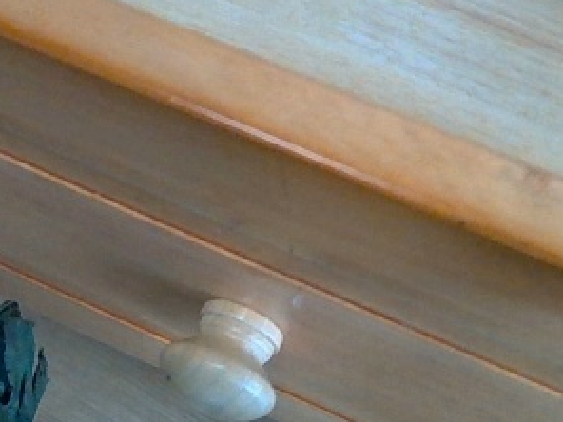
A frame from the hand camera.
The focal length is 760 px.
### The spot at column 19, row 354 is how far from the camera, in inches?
3.8 inches from the camera.

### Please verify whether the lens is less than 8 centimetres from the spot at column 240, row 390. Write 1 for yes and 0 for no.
0

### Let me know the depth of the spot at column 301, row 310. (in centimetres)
I'd say 15.0 centimetres.

